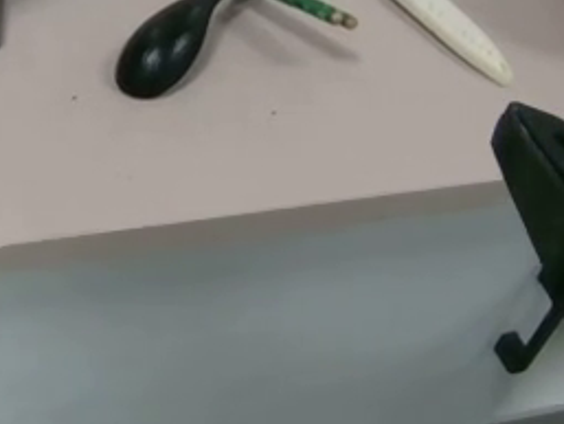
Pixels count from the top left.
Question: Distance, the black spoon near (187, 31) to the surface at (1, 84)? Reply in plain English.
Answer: Just about 100 mm.

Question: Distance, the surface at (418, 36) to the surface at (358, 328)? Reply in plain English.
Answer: Just about 174 mm.

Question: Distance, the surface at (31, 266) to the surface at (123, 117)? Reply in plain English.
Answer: Just about 94 mm.

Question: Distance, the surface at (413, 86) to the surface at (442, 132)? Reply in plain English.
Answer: Just about 38 mm.

